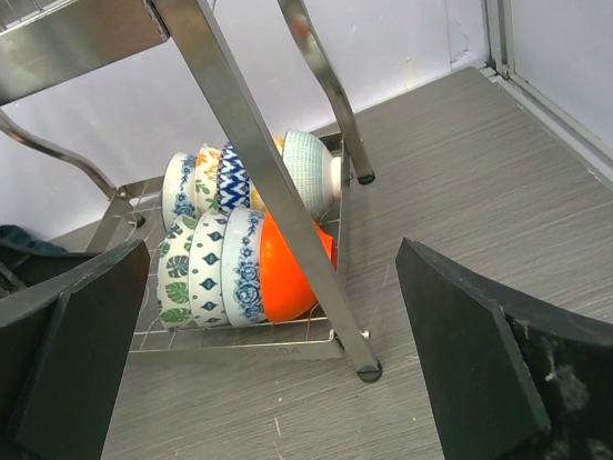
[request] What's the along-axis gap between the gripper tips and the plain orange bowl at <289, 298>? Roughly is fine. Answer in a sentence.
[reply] In the pointing direction, the distance still to close between the jaws and the plain orange bowl at <289, 298> is 4 in.
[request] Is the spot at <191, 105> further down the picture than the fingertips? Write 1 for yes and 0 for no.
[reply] 0.
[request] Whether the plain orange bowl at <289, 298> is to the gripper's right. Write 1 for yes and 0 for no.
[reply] 1
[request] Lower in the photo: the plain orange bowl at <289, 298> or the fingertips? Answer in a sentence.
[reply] In the photo, the plain orange bowl at <289, 298> appears lower than the fingertips.
